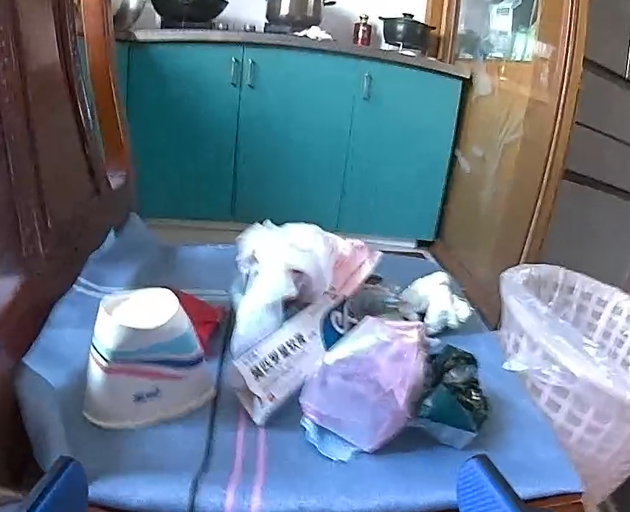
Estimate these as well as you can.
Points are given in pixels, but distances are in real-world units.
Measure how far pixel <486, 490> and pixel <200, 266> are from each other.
18.0in

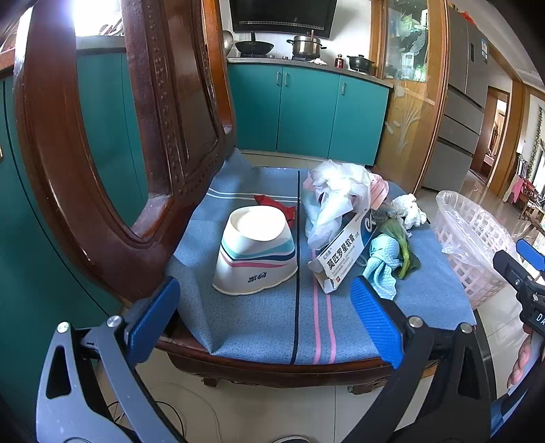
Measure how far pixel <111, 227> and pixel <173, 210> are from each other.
3.2in

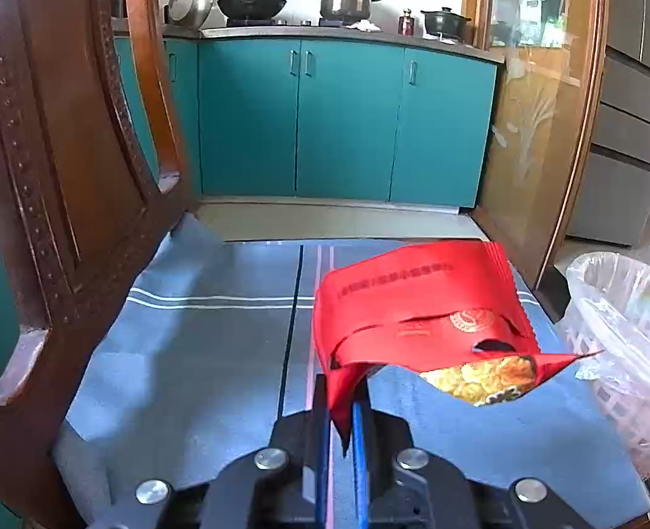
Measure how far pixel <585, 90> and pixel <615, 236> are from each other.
44.1in

